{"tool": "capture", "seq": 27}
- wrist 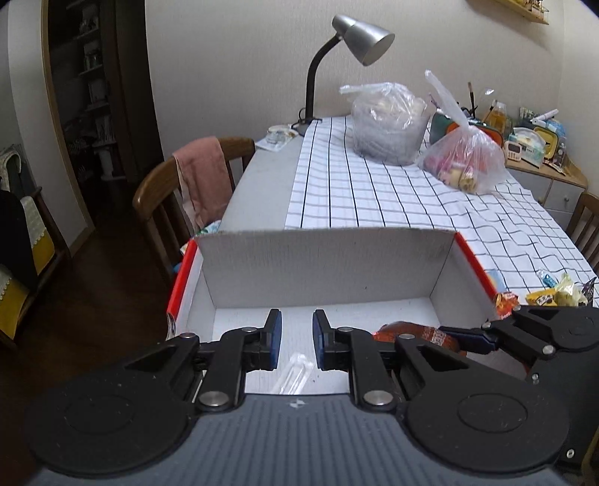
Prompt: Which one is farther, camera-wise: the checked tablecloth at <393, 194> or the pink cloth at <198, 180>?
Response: The pink cloth.

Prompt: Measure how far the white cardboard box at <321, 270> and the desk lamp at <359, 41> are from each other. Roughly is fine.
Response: Approx. 659 millimetres.

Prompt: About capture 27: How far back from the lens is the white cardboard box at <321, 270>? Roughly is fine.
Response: Approx. 296 millimetres.

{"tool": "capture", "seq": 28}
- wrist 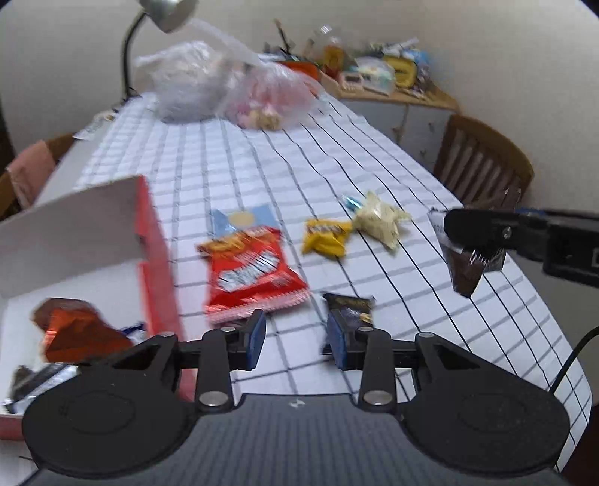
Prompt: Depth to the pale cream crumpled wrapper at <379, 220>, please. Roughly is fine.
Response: Approx. 327 millimetres.

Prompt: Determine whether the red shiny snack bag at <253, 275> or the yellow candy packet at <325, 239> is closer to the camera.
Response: The red shiny snack bag.

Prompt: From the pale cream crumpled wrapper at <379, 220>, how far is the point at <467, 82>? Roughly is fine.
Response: Approx. 1027 millimetres.

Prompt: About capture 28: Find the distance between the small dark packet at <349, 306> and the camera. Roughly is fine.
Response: Approx. 270 millimetres.

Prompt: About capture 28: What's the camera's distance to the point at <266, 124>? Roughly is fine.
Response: Approx. 568 millimetres.

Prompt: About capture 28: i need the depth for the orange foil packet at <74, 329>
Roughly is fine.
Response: Approx. 161 millimetres.

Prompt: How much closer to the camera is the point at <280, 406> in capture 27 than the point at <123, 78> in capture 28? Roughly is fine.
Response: 577 millimetres.

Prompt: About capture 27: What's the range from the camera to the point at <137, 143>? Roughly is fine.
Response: Approx. 2201 millimetres.

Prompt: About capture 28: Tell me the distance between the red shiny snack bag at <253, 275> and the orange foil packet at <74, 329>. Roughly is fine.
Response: Approx. 173 millimetres.

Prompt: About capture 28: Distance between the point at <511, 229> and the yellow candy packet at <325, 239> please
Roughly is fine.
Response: Approx. 229 millimetres.

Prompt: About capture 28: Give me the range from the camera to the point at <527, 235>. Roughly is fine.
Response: Approx. 91 millimetres.

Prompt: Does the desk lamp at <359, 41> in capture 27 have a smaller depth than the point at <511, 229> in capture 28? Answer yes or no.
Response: No.

